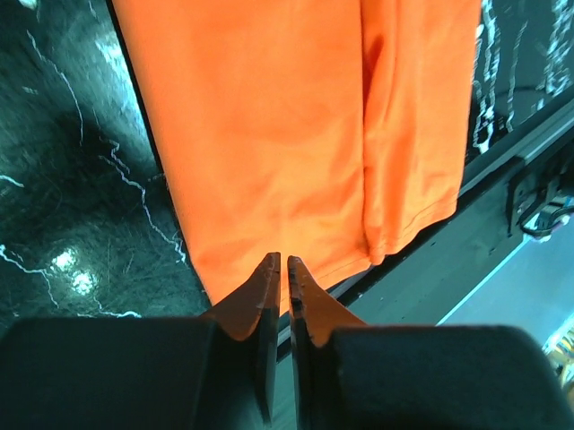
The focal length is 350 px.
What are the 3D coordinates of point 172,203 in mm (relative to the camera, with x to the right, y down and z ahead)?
(-55, -7, 166)

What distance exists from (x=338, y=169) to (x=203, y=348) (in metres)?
0.175

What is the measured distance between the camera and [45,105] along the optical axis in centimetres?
12.6

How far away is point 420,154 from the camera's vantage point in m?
0.244

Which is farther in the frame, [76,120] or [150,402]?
[76,120]

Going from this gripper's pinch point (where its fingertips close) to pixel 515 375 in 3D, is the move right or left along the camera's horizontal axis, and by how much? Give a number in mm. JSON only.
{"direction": "right", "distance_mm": 22}

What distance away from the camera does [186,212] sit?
166mm

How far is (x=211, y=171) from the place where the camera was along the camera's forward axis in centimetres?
16.5

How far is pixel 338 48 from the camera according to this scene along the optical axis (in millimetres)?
176

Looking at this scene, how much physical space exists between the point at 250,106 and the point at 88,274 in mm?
107

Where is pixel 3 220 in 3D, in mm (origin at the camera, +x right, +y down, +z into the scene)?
(-109, 1, 132)

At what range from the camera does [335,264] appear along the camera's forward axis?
0.230 metres

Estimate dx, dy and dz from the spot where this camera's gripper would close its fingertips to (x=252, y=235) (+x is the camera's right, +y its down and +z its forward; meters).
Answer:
(-0.018, -0.010, 0.042)

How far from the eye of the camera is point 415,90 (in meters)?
0.207

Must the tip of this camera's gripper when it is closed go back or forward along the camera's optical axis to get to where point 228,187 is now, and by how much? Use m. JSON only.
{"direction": "forward", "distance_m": 0.024}

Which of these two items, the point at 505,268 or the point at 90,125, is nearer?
the point at 90,125

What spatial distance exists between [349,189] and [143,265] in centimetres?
12.4

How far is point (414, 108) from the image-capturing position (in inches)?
8.34

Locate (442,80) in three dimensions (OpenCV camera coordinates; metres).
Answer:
(0.100, -0.090, 0.226)

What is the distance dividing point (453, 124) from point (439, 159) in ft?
0.084

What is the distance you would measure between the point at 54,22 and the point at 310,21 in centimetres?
10.5

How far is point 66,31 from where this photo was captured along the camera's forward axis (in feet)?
0.400

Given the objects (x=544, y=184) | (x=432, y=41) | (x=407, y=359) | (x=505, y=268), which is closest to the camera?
(x=407, y=359)

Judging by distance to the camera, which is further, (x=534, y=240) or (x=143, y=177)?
(x=534, y=240)

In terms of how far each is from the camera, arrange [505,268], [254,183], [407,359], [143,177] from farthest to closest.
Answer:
[505,268] > [254,183] > [143,177] > [407,359]

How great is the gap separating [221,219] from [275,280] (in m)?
0.070

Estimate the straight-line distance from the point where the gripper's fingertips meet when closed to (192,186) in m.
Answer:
0.056
